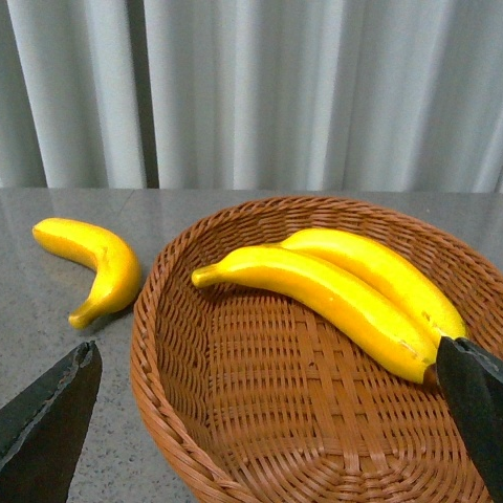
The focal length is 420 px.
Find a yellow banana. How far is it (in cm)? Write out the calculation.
Location: (376, 264)
Opposite edges: (307, 228), (465, 331)
Size in pixels = √((465 − 307)² + (331 − 228)²) = 189 px
Real size ≈ 16.5 cm
Distance = focal length × real size ÷ size in pixels = 420 × 16.5 ÷ 189 = 36.7 cm
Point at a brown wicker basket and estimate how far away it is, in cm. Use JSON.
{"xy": [265, 408], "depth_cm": 27.2}
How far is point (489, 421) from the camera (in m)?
0.082
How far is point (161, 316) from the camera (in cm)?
27.9
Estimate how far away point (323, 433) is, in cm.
25.6
